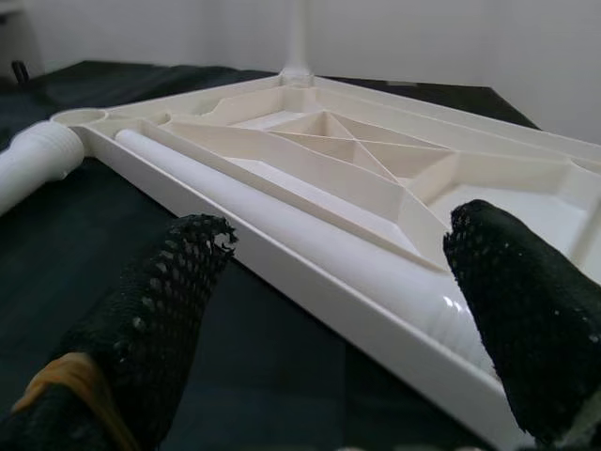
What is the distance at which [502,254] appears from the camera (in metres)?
0.076

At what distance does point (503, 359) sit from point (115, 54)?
97.4cm

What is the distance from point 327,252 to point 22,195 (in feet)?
0.756

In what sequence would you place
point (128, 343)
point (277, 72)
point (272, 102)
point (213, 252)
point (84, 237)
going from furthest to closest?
1. point (277, 72)
2. point (272, 102)
3. point (84, 237)
4. point (213, 252)
5. point (128, 343)

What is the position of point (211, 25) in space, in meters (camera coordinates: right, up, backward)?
(-0.190, 0.401, -0.788)

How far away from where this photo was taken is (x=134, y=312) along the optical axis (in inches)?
2.41

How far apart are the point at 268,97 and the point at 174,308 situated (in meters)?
0.456

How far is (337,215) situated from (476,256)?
12.4cm

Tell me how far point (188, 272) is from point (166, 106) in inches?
13.97

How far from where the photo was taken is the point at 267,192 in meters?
0.238

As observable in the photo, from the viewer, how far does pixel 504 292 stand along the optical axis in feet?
0.241

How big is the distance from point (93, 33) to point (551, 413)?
3.332 feet

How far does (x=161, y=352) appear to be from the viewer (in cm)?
6.4

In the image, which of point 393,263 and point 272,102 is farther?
point 272,102

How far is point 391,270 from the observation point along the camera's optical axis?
0.564 ft

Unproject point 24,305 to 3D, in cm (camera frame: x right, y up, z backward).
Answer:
(-15.5, -4.9, -20.8)

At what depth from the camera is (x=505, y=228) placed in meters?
0.079

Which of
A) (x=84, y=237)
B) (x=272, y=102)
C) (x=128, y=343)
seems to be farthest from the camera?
(x=272, y=102)

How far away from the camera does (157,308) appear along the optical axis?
0.214 ft

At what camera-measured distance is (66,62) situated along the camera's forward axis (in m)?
0.853

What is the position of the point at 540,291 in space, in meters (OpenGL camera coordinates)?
(0.041, -0.013, -0.065)

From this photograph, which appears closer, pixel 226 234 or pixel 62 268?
pixel 226 234

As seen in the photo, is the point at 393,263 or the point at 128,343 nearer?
the point at 128,343
